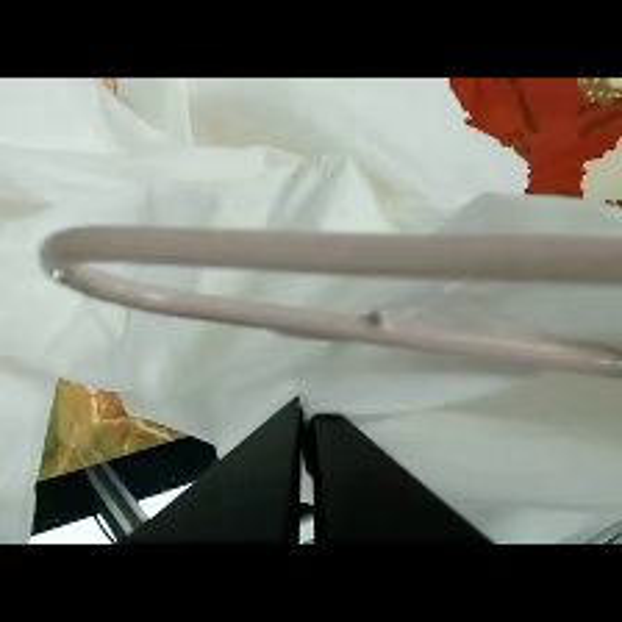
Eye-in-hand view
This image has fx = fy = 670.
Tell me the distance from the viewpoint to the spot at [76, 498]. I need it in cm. 28.3 cm
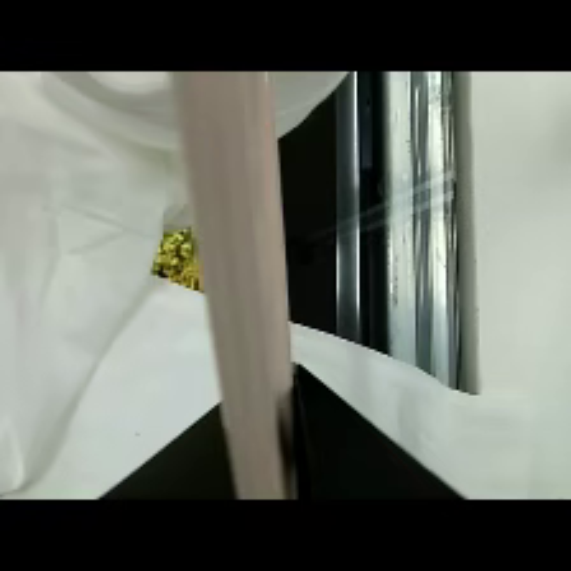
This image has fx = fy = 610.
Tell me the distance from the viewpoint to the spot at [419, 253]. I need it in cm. 31.0 cm
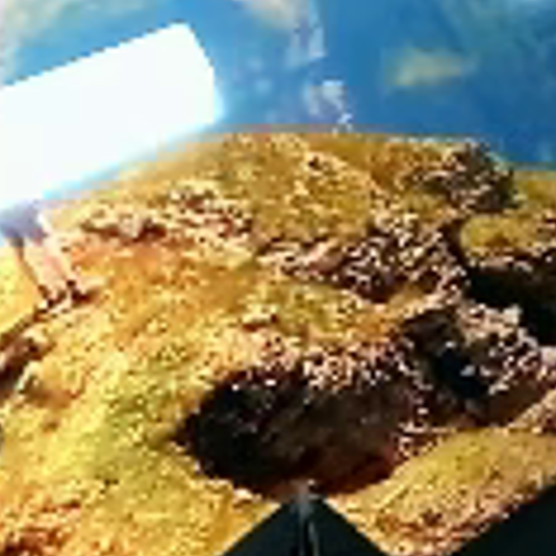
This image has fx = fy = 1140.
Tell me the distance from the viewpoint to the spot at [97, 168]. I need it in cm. 51.5 cm
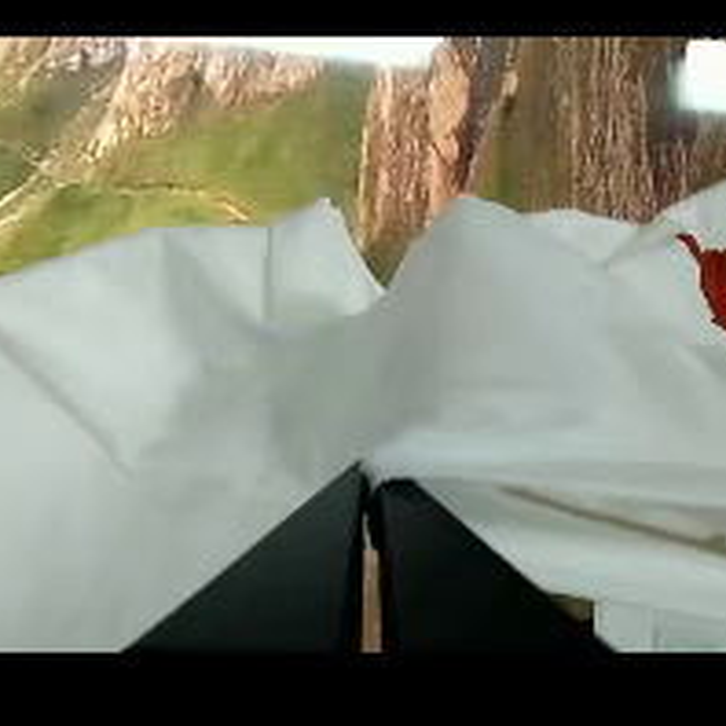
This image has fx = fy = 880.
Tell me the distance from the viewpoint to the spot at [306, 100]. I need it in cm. 39.3 cm
